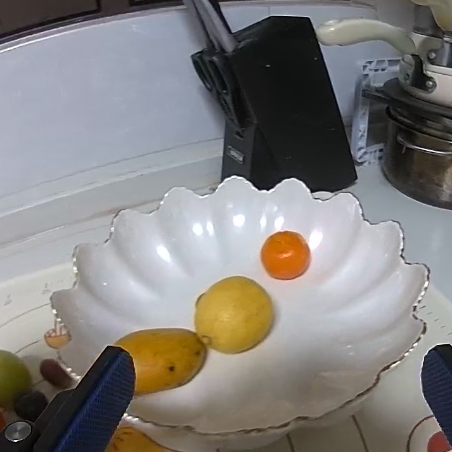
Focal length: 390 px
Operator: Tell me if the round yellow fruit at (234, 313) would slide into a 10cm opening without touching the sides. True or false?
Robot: true
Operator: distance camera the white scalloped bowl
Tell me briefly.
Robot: About 32cm.
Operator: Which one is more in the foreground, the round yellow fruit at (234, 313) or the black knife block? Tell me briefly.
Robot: The round yellow fruit, it seems.
